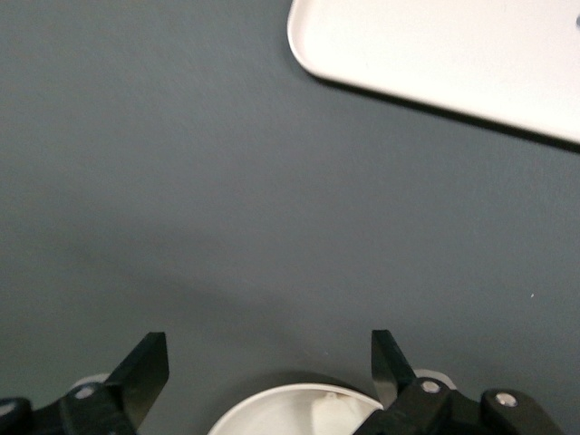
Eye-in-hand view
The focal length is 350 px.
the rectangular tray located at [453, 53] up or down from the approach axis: up
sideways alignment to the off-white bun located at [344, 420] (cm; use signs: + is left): -5.0
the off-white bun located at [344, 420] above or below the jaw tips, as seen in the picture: below
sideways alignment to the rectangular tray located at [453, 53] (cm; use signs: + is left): -12.3
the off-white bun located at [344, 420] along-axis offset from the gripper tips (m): 0.096
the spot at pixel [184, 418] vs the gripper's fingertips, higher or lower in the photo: lower
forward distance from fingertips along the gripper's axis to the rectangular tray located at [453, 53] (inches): 3.8
